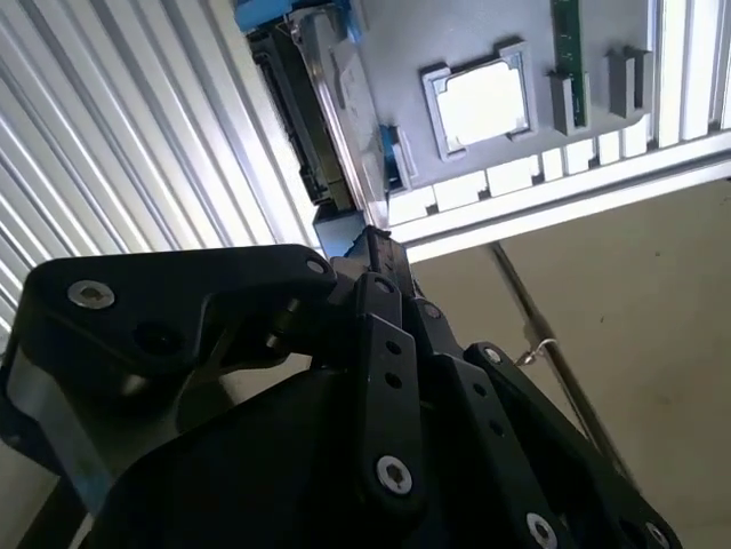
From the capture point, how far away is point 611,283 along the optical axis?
4.095 ft

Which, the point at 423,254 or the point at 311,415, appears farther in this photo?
the point at 423,254

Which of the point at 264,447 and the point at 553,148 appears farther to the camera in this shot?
the point at 553,148

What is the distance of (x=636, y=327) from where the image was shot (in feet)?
4.094

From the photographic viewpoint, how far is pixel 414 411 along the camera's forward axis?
79mm

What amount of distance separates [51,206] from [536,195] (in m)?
0.370

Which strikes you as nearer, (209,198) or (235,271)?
(235,271)

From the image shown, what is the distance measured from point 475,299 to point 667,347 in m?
0.558

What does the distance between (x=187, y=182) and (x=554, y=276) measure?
3.697 feet

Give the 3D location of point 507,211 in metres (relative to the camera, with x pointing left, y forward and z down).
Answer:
(-0.110, 0.344, -0.047)

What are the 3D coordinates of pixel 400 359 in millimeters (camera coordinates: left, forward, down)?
(-7, 91, 17)

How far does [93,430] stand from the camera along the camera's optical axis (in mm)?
66

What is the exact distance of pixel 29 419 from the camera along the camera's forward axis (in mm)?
77

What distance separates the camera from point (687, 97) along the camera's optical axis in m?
0.295

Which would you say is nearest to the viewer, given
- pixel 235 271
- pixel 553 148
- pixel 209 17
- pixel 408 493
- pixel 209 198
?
pixel 408 493

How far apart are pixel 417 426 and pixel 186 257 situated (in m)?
0.055

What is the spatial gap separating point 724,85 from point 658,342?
1.144m

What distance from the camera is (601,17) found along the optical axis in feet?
0.865

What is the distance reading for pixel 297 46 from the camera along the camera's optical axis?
142 mm

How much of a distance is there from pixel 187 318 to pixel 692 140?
14.29 inches

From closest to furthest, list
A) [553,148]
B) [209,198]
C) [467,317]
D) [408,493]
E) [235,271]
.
[408,493]
[235,271]
[553,148]
[209,198]
[467,317]

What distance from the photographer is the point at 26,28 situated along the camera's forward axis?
0.280m

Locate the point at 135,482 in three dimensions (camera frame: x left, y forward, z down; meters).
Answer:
(0.028, 0.056, 0.026)
